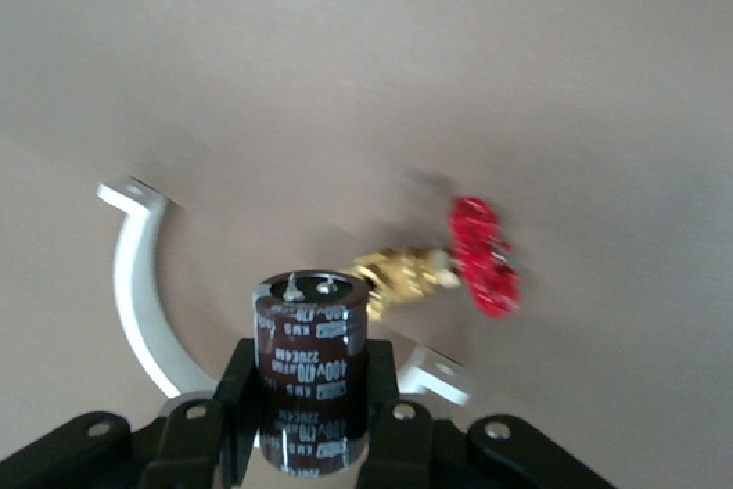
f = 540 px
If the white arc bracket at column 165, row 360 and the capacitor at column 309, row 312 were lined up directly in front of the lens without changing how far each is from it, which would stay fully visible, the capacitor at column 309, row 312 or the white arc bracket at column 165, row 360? the capacitor
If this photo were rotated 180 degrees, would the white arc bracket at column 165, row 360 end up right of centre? yes
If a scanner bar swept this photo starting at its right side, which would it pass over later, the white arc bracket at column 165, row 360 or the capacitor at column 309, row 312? the white arc bracket
